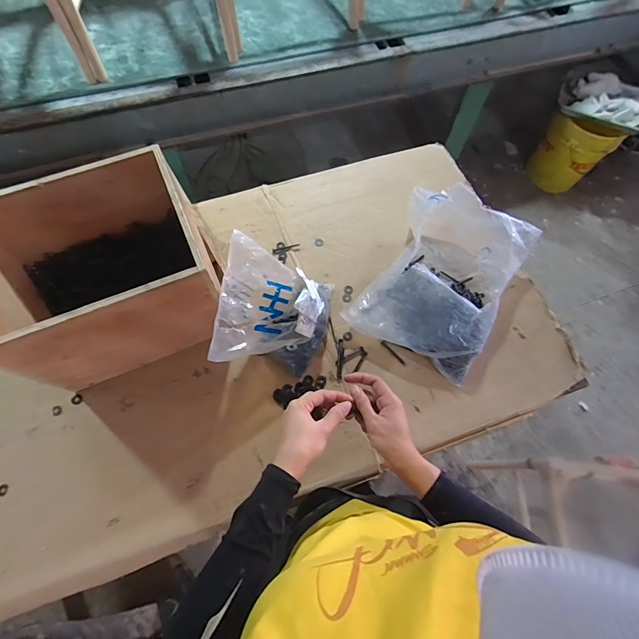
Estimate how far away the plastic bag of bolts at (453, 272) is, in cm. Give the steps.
Edge pixels: (467, 184), (378, 340)
Real size ≈ 34.6 cm
Apparent size = sqrt((467 - 378)^2 + (340 - 184)^2) = 180 px
Focal length ≈ 360 px
Depth = focal length * real size / apparent size = 360 * 34.6 / 180 = 69.2 cm
